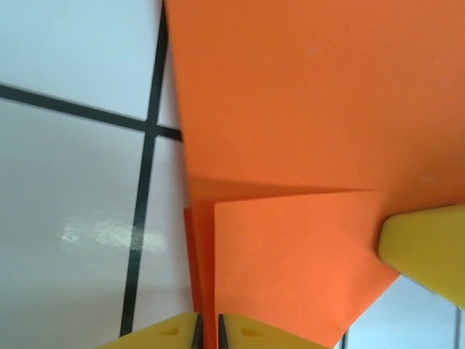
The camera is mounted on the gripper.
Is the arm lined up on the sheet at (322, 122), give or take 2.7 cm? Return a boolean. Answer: false
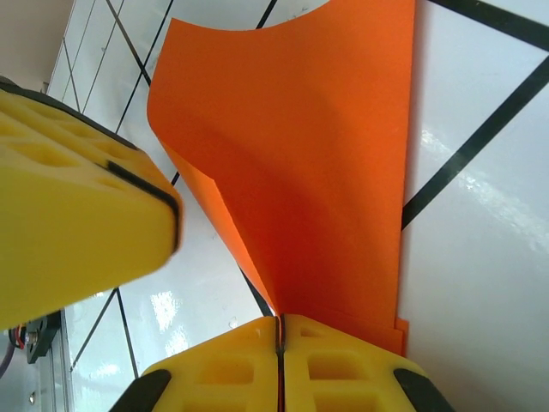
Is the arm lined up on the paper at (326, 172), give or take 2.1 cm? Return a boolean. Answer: false
